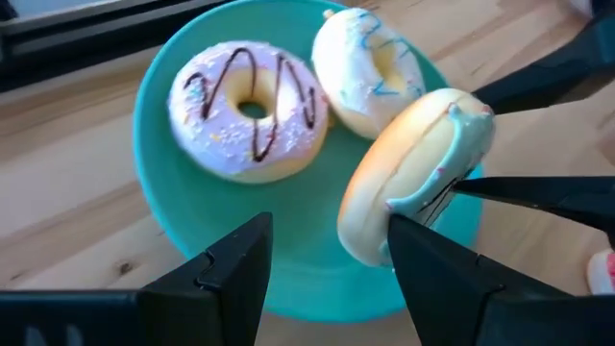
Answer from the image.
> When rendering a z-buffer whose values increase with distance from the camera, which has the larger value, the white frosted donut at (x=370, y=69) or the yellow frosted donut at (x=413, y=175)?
the white frosted donut
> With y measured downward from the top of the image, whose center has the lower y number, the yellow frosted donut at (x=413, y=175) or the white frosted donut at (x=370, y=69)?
the white frosted donut
